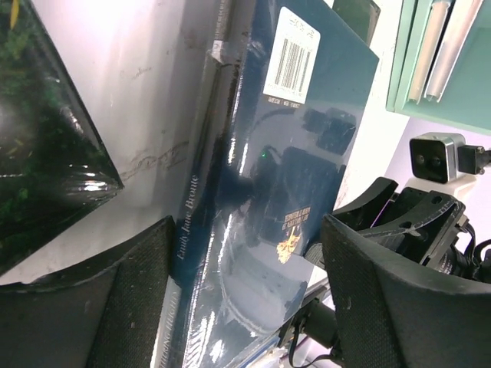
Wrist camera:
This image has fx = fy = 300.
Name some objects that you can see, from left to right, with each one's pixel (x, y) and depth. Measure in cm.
dark green plastic package: [56, 169], 8.7 cm
light green tray: [465, 103], 42.0 cm

